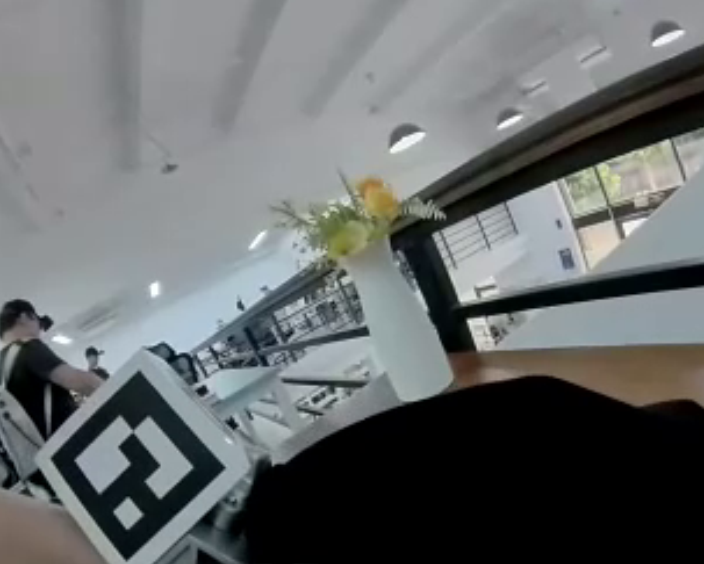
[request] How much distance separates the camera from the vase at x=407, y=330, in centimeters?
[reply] 51.9cm
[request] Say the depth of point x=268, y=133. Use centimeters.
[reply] 455.8cm
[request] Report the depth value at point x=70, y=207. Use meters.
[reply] 3.552m
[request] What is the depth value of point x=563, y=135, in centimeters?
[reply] 46.1cm
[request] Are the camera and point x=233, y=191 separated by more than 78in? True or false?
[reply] true
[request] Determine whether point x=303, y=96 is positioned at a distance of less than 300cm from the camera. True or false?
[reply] false
